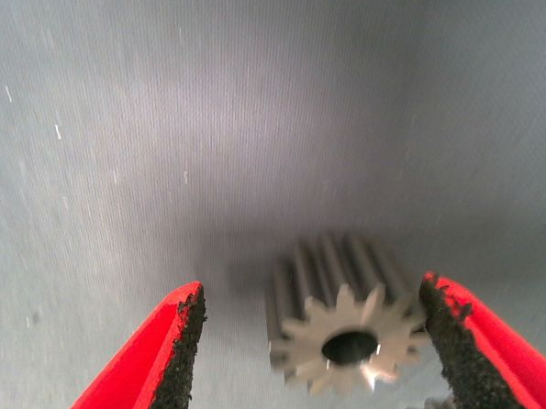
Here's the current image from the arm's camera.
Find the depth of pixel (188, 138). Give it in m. 0.09 m
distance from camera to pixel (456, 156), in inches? 4 in
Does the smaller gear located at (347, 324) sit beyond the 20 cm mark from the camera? no
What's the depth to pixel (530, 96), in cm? 9 cm
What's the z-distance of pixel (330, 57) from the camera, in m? 0.09 m
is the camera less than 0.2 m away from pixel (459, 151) yes
